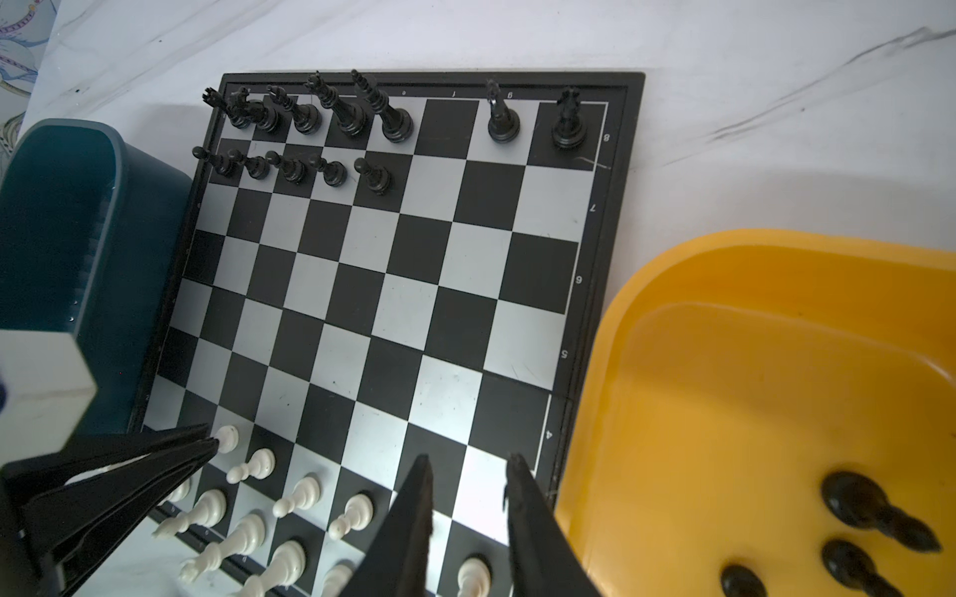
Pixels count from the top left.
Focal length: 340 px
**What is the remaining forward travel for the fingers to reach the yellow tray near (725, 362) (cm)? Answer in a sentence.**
The forward distance from the fingertips along the gripper's axis to the yellow tray near (725, 362) is 6.2 centimetres.

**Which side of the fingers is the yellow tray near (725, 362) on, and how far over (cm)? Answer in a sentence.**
The TCP must translate sideways to align with the yellow tray near (725, 362), by 12.5 centimetres to the right.

